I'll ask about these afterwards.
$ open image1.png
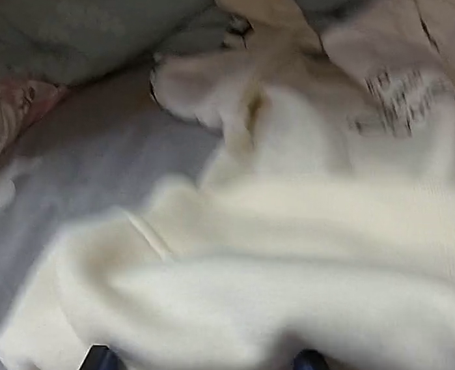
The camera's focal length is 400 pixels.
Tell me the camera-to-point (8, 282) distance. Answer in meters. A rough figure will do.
roughly 0.24 m
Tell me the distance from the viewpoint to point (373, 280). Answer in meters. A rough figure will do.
roughly 0.11 m
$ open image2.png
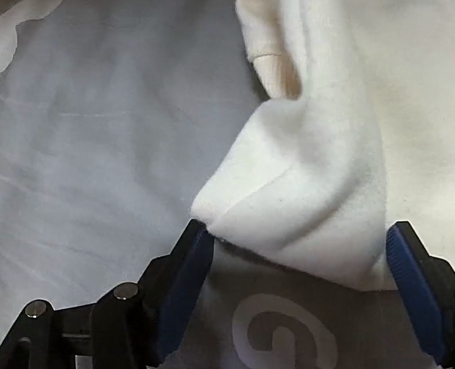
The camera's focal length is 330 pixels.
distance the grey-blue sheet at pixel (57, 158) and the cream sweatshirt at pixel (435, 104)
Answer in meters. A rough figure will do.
roughly 0.17 m
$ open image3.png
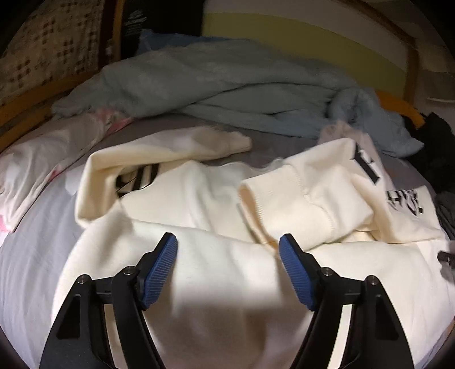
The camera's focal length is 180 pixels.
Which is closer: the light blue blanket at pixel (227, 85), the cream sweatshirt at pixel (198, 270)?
the cream sweatshirt
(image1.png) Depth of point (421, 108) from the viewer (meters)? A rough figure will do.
roughly 0.30 m
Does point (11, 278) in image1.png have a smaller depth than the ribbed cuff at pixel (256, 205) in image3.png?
nope
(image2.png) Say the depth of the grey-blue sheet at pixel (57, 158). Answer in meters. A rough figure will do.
roughly 0.15 m
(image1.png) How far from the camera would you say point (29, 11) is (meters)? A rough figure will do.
roughly 0.63 m
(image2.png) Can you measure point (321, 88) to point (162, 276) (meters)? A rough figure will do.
roughly 0.07 m
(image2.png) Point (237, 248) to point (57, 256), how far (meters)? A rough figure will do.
roughly 0.07 m
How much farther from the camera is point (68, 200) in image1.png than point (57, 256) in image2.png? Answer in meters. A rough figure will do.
0.20 m
